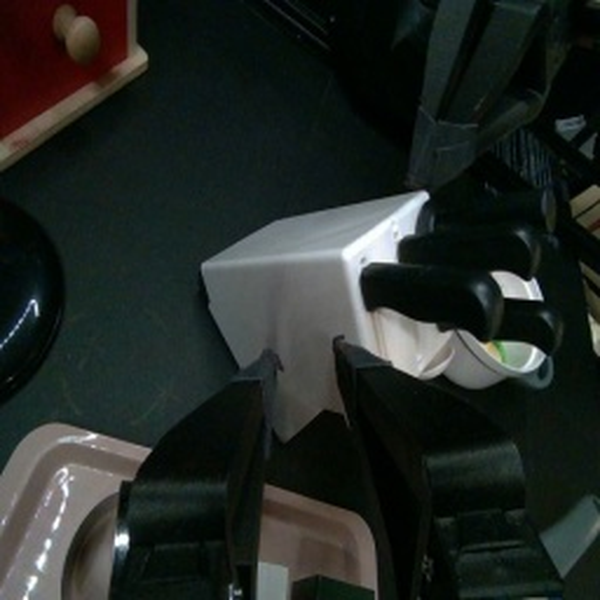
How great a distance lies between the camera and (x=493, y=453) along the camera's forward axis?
0.238 feet

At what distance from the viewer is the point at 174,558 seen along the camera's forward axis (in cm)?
6.8

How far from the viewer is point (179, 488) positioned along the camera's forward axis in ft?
0.231

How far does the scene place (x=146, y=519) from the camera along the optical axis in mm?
69

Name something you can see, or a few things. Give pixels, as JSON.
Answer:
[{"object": "white knife block", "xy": [326, 273]}]

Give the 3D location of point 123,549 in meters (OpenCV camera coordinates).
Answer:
(-0.034, 0.035, 0.068)

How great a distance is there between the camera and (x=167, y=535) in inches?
2.70

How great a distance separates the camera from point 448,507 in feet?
0.232

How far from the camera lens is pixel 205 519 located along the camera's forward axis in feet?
0.226

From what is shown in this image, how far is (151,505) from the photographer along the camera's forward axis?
6.9 centimetres
